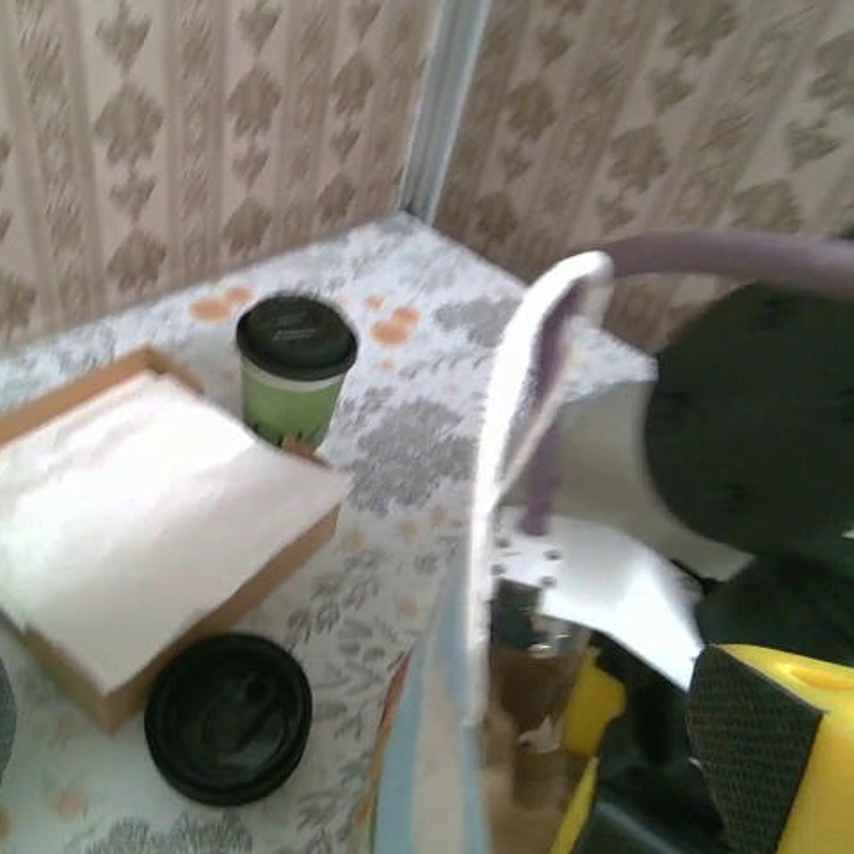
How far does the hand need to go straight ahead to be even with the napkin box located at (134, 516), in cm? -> ~30.9 centimetres.
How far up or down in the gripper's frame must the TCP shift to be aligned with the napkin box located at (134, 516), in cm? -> Down 17.6 centimetres.
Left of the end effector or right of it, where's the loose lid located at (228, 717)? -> Left.
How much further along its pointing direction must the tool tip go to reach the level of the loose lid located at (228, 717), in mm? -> ~204 millimetres.
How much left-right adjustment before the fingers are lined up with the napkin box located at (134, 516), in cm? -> Left 13.3 centimetres.
